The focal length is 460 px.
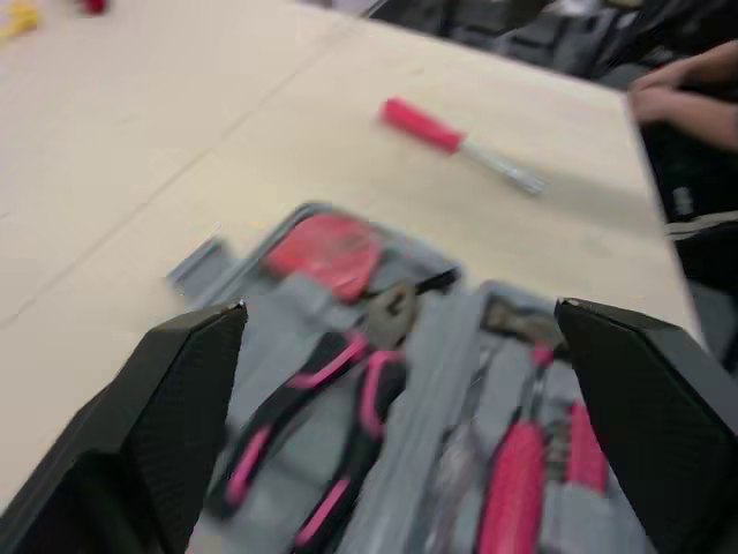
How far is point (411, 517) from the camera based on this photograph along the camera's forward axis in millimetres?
174

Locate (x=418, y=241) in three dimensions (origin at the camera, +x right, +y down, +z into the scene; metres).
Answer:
(0.032, -0.023, 0.293)

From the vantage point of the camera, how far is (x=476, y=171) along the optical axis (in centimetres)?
38.9

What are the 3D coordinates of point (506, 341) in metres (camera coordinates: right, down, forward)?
(0.074, 0.034, 0.240)

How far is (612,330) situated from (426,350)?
0.501ft

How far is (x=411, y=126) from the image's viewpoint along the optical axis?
1.367ft

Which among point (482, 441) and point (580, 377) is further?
point (482, 441)

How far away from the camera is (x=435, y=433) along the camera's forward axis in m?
0.20

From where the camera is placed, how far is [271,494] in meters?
0.17

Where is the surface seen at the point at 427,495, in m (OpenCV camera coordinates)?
(0.023, 0.088, 0.180)

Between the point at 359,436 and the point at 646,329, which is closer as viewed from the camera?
the point at 646,329

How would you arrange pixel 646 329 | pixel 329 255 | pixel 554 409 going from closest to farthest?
pixel 646 329
pixel 554 409
pixel 329 255

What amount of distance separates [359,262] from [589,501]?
6.41 inches

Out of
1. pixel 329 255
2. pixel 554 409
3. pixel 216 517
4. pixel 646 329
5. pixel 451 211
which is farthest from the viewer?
pixel 451 211

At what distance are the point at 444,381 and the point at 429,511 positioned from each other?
60mm

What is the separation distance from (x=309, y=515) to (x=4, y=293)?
0.700 ft

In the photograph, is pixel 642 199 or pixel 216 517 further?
pixel 642 199

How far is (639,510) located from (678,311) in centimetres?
28.5

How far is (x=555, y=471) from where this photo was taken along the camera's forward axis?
196mm

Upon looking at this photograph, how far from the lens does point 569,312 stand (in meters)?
0.10

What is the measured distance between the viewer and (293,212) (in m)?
0.30

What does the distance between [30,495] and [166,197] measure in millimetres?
295

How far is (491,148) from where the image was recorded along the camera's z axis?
1.376ft
